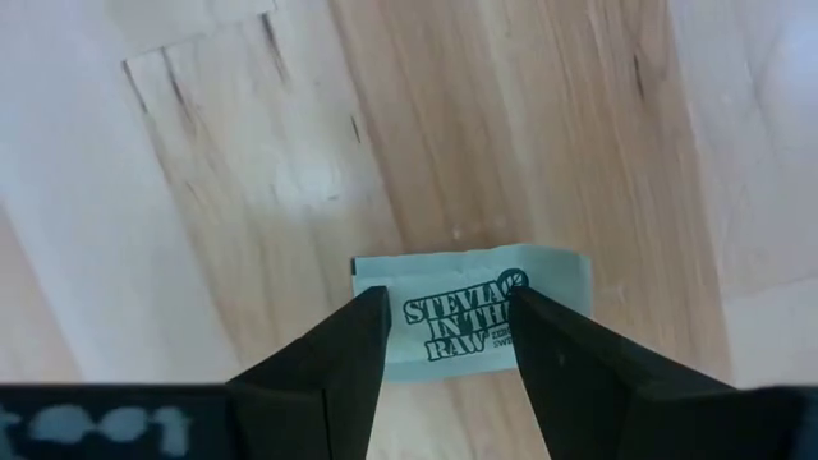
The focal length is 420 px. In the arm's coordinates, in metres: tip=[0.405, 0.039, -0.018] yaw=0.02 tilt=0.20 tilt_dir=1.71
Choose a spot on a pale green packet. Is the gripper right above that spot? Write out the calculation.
Pale green packet: pixel (450, 337)
Spot straight below the gripper: (450, 306)
Error right in the picture ≈ -0.001 m
Error up in the picture ≈ -0.005 m
Picture right, in the arm's axes = (cos(yaw), sin(yaw)) = (cos(0.02), sin(0.02)) = (1.000, 0.020)
Picture up, in the arm's axes = (-sin(yaw), cos(yaw)) = (-0.020, 1.000)
Move = error right * picture right + error up * picture up = -0.001 * (1.000, 0.020) + (-0.005) * (-0.020, 1.000) = (-0.001, -0.005) m
New position = tip + move = (0.405, 0.039) + (-0.001, -0.005) = (0.404, 0.034) m
Length of the move = sqrt((-0.001)^2 + (-0.005)^2) = 0.005 m
Lined up (within 0.02 m)? 0.005 < 0.02, so yes
